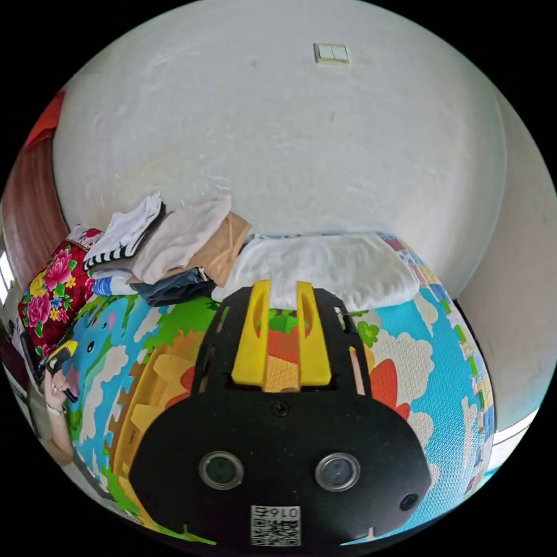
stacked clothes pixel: (174,249)
